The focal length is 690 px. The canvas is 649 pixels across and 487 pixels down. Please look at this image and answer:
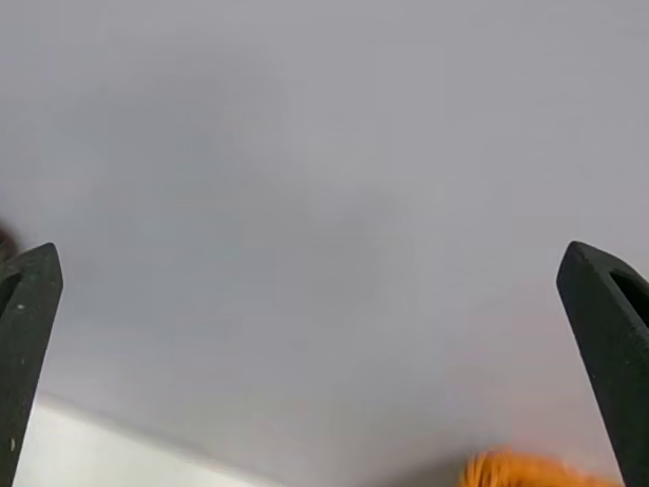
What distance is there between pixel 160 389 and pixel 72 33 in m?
0.178

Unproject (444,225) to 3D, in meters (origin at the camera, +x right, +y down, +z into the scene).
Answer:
(0.044, -0.006, 0.265)

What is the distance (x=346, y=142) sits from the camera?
25.3 centimetres

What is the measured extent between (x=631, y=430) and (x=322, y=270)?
0.183m

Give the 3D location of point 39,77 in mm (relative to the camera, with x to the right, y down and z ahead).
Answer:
(-109, -63, 257)

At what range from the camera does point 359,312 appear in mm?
294

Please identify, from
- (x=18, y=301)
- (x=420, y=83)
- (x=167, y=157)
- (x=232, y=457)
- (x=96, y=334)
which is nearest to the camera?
(x=18, y=301)

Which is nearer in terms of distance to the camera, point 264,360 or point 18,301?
point 18,301

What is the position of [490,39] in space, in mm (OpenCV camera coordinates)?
(51, -63, 228)

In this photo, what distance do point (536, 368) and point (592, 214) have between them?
0.242 ft

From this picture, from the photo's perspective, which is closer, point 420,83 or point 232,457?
point 420,83

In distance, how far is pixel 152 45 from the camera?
0.802 ft

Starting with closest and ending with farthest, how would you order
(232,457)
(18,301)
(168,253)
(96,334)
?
(18,301), (168,253), (96,334), (232,457)

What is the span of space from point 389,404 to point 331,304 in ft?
0.201

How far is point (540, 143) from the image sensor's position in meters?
0.243

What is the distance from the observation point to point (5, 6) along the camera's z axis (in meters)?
0.244

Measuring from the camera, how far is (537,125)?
24.0 centimetres

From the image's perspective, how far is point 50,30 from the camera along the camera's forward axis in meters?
0.247

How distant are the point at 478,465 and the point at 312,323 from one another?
9.3cm

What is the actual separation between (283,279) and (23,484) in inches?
6.56

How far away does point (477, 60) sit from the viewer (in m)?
0.231

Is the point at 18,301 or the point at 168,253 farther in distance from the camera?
the point at 168,253

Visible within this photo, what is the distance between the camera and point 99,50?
0.812ft
